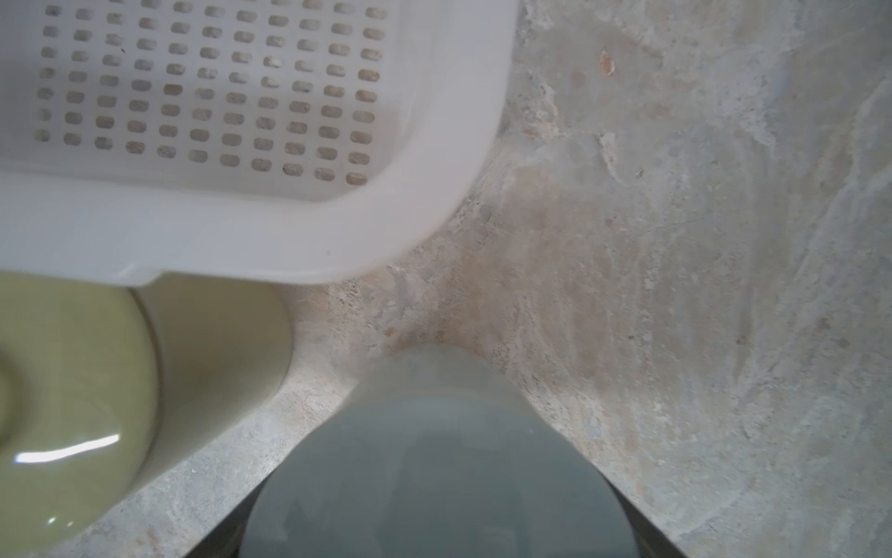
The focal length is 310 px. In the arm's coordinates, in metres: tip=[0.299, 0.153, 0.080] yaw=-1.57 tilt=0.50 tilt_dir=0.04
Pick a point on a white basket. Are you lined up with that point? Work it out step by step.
White basket: pixel (265, 140)
Spot straight below the gripper: (437, 404)
Error right in the picture ≈ -0.090 m
Error up in the picture ≈ 0.126 m
Picture right, in the arm's axes = (cos(yaw), sin(yaw)) = (cos(-1.57), sin(-1.57)) = (0.001, -1.000)
Picture up, in the arm's axes = (-sin(yaw), cos(yaw)) = (1.000, 0.001)
Move = error right × picture right + error up × picture up = -0.090 × (0.001, -1.000) + 0.126 × (1.000, 0.001) = (0.126, 0.090) m
New position = tip + move = (0.299, 0.153) + (0.126, 0.090) = (0.425, 0.243) m
Length of the move = √(0.126² + 0.090²) = 0.155 m
Lined up (within 0.02 m)? 0.155 ≥ 0.02, so no
